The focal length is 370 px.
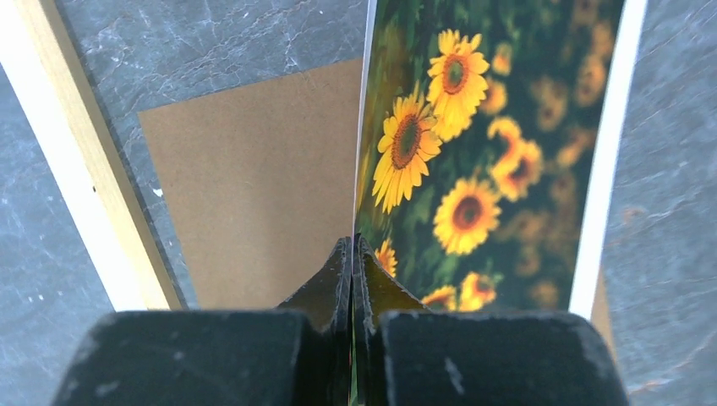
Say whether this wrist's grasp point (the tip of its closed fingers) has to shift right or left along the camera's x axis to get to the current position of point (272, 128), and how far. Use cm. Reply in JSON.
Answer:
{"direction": "left", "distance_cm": 5.7}

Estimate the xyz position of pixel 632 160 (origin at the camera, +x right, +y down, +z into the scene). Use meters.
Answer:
(0.209, -0.033, 0.275)

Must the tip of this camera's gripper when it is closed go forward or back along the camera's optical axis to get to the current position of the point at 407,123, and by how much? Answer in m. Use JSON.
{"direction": "forward", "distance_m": 0.104}

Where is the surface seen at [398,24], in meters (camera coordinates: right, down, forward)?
(0.028, -0.121, 0.245)

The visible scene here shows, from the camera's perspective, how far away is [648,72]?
0.875ft

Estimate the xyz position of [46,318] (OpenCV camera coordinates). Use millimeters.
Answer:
(-226, 83, 264)

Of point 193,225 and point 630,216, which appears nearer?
point 193,225

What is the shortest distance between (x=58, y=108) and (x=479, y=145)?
28.4cm

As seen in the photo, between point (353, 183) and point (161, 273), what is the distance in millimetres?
152

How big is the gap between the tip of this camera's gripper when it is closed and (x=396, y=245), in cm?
12.1

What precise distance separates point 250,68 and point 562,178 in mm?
238

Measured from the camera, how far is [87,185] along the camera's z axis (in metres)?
0.250

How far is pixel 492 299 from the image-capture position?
0.277 metres

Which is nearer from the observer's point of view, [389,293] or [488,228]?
[389,293]

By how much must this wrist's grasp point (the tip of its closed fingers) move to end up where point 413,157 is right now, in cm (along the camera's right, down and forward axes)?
(4.2, -5.0, 10.8)

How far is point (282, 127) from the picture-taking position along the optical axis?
25.5 centimetres

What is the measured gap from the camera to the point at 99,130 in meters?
0.240

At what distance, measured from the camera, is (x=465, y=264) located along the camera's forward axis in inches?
10.71

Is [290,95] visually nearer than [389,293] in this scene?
No

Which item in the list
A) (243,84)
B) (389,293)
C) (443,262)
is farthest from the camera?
(443,262)

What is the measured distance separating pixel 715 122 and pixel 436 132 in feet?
0.712

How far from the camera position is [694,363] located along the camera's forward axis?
0.993 ft

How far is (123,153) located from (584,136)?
0.329 meters

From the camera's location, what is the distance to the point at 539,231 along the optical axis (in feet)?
0.898

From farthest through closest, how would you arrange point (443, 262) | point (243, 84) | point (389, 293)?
point (443, 262) → point (243, 84) → point (389, 293)

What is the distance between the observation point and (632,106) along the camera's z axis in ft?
0.884

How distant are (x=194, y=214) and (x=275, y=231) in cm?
5.8
